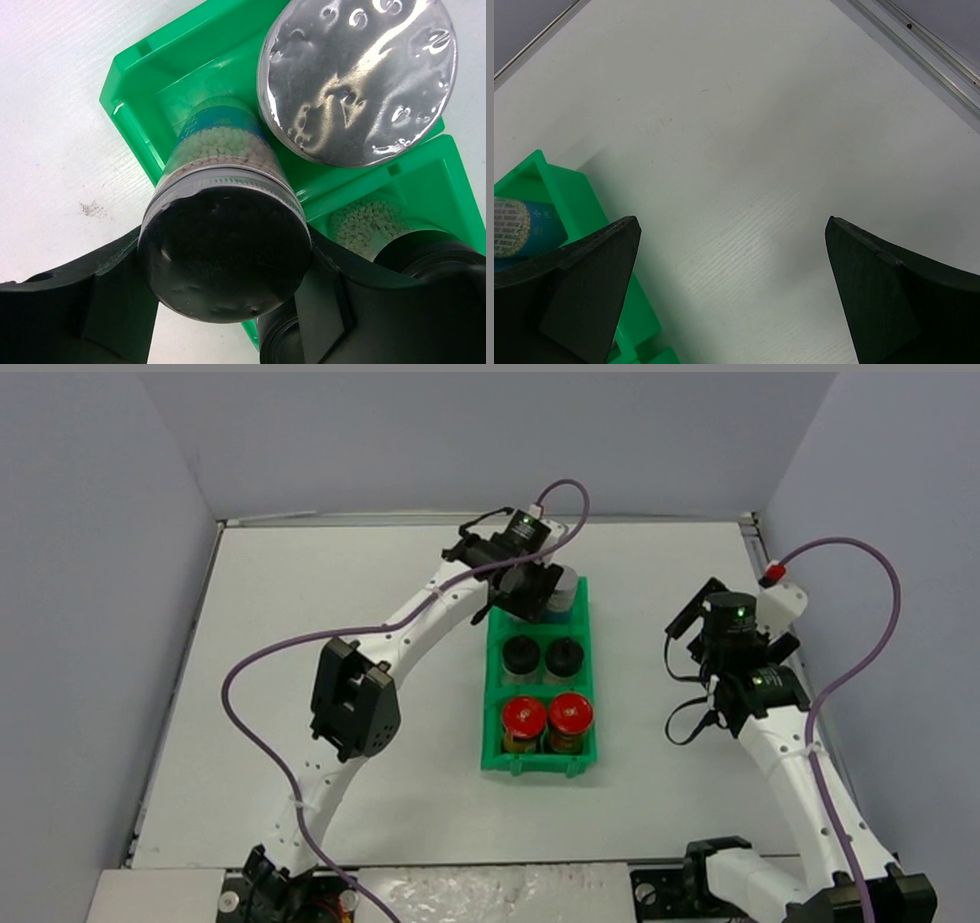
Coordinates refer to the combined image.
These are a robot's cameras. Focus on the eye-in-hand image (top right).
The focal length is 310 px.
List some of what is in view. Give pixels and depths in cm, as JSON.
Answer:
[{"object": "bare white table", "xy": [741, 110], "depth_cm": 37.1}]

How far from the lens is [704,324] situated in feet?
1.114

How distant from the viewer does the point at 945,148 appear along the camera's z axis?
1.024ft

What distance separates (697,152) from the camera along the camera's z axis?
1.229 ft

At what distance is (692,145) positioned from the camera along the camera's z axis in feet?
1.240

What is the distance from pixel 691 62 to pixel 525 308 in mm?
376

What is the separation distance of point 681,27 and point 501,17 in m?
0.270

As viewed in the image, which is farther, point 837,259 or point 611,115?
point 611,115

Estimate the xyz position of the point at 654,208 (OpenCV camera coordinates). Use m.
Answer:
(-0.099, 0.032, 0.376)

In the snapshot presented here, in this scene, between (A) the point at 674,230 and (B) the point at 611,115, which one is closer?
(A) the point at 674,230

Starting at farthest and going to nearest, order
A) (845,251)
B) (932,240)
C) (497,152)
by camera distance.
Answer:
(497,152)
(932,240)
(845,251)

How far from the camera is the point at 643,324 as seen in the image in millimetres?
323

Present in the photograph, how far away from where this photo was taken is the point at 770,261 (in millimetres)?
334

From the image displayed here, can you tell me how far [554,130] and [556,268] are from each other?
1.377 feet

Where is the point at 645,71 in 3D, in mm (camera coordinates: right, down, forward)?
(-122, -147, 412)

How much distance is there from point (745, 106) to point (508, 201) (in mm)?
268

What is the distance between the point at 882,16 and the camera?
0.372m

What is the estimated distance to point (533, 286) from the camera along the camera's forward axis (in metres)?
0.071
